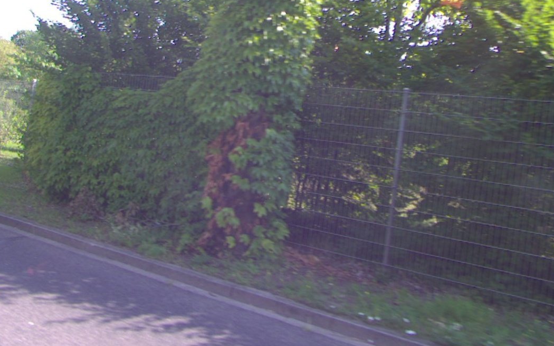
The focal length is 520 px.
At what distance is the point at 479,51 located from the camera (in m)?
7.00

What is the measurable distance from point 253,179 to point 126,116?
2.58m

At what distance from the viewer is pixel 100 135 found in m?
7.48

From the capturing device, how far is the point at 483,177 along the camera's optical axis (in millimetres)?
5953

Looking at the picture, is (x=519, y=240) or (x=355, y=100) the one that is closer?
(x=519, y=240)

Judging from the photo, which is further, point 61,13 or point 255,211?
point 61,13

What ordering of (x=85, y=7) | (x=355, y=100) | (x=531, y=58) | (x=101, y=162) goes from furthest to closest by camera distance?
(x=85, y=7) → (x=101, y=162) → (x=355, y=100) → (x=531, y=58)

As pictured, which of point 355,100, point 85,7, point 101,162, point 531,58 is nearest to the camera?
point 531,58

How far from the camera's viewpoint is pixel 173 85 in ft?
22.8

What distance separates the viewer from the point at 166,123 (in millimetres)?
6875

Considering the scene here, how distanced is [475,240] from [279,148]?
7.74 feet

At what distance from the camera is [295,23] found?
6.37 metres

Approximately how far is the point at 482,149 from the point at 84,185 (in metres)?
5.41

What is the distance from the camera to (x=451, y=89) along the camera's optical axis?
6370mm

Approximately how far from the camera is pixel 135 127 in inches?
282

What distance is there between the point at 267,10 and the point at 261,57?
0.50 meters

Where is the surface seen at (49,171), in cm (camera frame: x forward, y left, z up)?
(797, 359, 3)

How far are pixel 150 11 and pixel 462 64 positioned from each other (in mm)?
4599

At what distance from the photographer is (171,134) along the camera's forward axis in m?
6.90

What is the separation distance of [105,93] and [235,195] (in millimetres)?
3298

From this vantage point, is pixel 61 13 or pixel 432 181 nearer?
pixel 432 181

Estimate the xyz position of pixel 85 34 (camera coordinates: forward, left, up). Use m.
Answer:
(8.13, 3.13, 2.17)

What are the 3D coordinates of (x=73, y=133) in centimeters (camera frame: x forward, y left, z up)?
(774, 314, 58)
